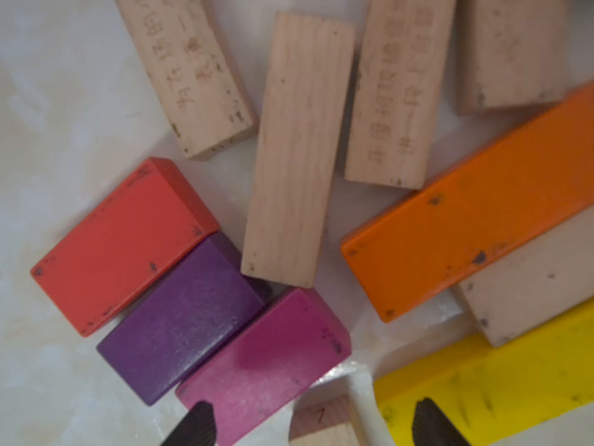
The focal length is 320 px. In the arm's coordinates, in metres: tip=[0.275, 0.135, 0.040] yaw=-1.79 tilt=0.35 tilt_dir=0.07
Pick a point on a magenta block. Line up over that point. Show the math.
Magenta block: at (288, 348)
Where the gripper would land: (315, 385)
Error right in the picture ≈ -0.010 m
Error up in the picture ≈ 0.012 m
Picture right, in the arm's axes = (cos(yaw), sin(yaw)) = (cos(-1.79), sin(-1.79)) = (-0.217, -0.976)
Picture up, in the arm's axes = (-sin(yaw), cos(yaw)) = (0.976, -0.217)
Move = error right × picture right + error up × picture up = -0.010 × (-0.217, -0.976) + 0.012 × (0.976, -0.217) = (0.014, 0.007) m
New position = tip + move = (0.275, 0.135) + (0.014, 0.007) = (0.289, 0.142) m
Distance to move = √(0.014² + 0.007²) = 0.016 m
Lined up before moving (within 0.02 m)? 0.016 < 0.02, so yes
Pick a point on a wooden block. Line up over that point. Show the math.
Wooden block: at (573, 154)
Where the gripper would land: (315, 385)
Error right in the picture ≈ 0.075 m
Error up in the picture ≈ 0.073 m
Picture right, in the arm's axes = (cos(yaw), sin(yaw)) = (cos(-1.79), sin(-1.79)) = (-0.217, -0.976)
Picture up, in the arm's axes = (-sin(yaw), cos(yaw)) = (0.976, -0.217)
Move = error right × picture right + error up × picture up = 0.075 × (-0.217, -0.976) + 0.073 × (0.976, -0.217) = (0.055, -0.089) m
New position = tip + move = (0.275, 0.135) + (0.055, -0.089) = (0.330, 0.046) m
Distance to move = √(0.055² + (-0.089)²) = 0.105 m
Lined up before moving (within 0.02 m)? 0.105 ≥ 0.02, so no
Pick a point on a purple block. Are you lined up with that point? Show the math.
Purple block: at (206, 300)
Where the gripper would land: (315, 385)
Error right in the picture ≈ -0.038 m
Error up in the picture ≈ 0.027 m
Picture right, in the arm's axes = (cos(yaw), sin(yaw)) = (cos(-1.79), sin(-1.79)) = (-0.217, -0.976)
Picture up, in the arm's axes = (-sin(yaw), cos(yaw)) = (0.976, -0.217)
Move = error right × picture right + error up × picture up = -0.038 × (-0.217, -0.976) + 0.027 × (0.976, -0.217) = (0.035, 0.031) m
New position = tip + move = (0.275, 0.135) + (0.035, 0.031) = (0.310, 0.166) m
Distance to move = √(0.035² + 0.031²) = 0.047 m
Lined up (within 0.02 m)? 0.047 ≥ 0.02, so no
